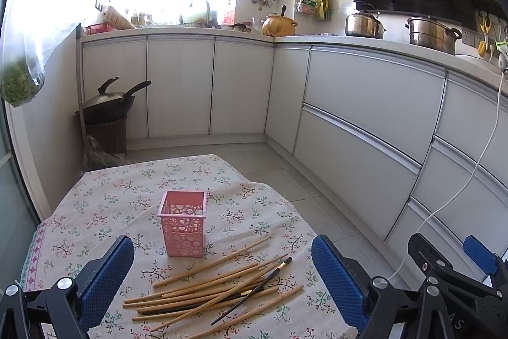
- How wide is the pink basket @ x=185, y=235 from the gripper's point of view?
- 2.7 inches
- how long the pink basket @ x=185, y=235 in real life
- 4.7 inches
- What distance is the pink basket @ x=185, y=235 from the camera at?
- 13.8 inches
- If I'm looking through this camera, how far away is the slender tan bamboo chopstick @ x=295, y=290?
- 12.5 inches
